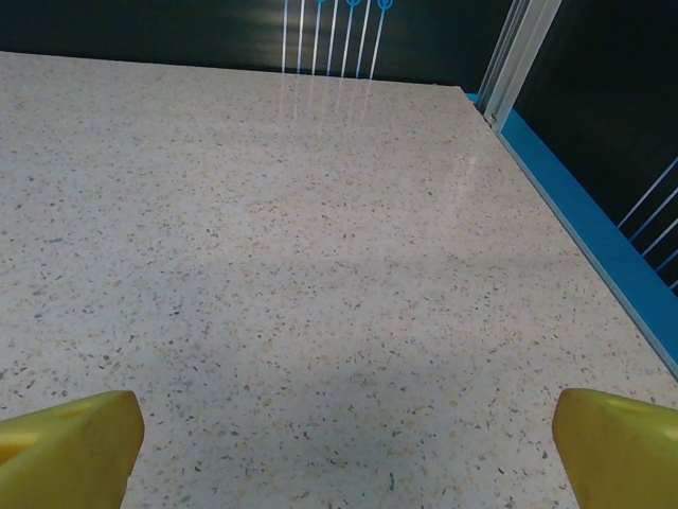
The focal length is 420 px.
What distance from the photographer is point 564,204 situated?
421 mm

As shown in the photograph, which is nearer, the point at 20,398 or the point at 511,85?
the point at 20,398

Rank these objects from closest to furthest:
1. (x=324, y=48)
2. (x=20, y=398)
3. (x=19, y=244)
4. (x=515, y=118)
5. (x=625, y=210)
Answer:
1. (x=20, y=398)
2. (x=19, y=244)
3. (x=625, y=210)
4. (x=324, y=48)
5. (x=515, y=118)

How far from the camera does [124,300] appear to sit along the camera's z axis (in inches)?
9.74

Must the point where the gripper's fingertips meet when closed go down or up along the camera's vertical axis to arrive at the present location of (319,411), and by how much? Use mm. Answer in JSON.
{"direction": "down", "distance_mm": 46}

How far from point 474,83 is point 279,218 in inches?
14.97

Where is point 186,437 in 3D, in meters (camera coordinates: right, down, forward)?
(-0.075, 0.087, 0.200)

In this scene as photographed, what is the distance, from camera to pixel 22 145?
13.08 inches

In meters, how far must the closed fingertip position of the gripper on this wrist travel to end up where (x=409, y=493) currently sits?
0.134

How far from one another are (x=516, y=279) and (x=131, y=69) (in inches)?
17.42

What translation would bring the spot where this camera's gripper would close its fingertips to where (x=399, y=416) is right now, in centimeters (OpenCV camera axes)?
(3.1, 5.0, 13.0)

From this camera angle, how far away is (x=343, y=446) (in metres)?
0.208

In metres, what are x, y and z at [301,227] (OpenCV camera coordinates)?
(-0.030, -0.024, 0.314)

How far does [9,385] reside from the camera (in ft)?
0.671

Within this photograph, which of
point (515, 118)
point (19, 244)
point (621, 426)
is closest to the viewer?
point (621, 426)

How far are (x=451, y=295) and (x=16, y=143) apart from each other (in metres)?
0.364

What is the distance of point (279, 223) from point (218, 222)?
0.044m

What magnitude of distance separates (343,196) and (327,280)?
0.307ft

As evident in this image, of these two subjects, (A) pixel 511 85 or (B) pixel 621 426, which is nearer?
(B) pixel 621 426

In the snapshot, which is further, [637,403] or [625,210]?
[625,210]

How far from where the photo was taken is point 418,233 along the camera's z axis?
328mm

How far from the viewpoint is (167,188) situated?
1.057ft

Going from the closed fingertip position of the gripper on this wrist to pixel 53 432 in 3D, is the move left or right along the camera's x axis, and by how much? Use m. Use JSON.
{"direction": "left", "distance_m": 0.052}

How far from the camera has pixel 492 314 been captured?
0.281 metres

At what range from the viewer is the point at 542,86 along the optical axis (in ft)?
1.597

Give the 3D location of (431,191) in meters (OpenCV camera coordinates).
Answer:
(0.081, -0.060, 0.369)

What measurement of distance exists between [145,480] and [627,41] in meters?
0.500
